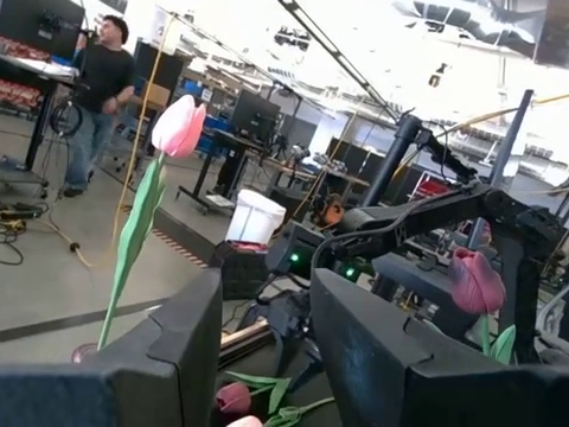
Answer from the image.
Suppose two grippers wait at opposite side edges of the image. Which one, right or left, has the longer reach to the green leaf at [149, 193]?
Right.
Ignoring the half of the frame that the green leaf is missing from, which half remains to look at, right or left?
Left.
